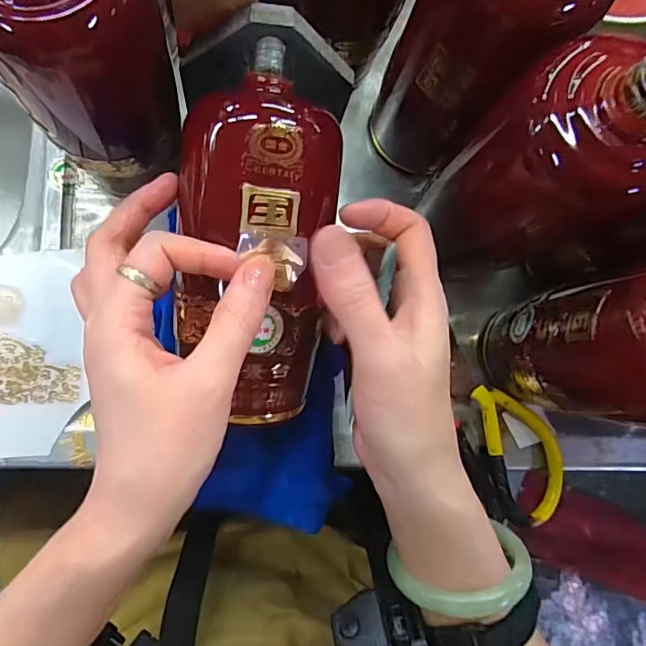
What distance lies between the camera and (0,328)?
30.5cm

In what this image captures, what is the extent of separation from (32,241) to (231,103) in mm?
189

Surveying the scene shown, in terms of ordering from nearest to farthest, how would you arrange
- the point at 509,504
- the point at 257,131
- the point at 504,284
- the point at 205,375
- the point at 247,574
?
1. the point at 205,375
2. the point at 257,131
3. the point at 509,504
4. the point at 504,284
5. the point at 247,574

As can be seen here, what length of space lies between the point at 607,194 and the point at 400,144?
0.163 m

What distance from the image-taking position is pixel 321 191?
242 mm

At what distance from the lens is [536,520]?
34.1 cm

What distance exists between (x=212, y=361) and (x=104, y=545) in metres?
0.086

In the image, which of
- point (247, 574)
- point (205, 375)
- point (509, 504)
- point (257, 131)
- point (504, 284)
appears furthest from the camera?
point (247, 574)

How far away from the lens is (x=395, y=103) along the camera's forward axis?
1.077 feet

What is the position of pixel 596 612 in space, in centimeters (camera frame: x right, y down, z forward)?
(61.1, 66.0, 113.7)

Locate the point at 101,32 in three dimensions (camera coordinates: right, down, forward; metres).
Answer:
(-0.098, -0.128, 0.204)

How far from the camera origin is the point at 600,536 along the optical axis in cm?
114.6

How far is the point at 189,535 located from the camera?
0.450 meters

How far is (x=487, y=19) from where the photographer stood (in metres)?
0.242

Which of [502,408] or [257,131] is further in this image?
[502,408]

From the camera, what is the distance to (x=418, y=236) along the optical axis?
24.7cm

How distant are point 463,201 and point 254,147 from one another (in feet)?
0.500

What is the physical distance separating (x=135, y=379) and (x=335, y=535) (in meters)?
0.338

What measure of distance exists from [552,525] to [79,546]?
1212 mm

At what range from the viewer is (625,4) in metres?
0.353

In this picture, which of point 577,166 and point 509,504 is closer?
point 577,166

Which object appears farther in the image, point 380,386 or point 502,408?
point 502,408

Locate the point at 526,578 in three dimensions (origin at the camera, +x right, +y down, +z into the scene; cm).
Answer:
(10.7, 13.8, 26.6)
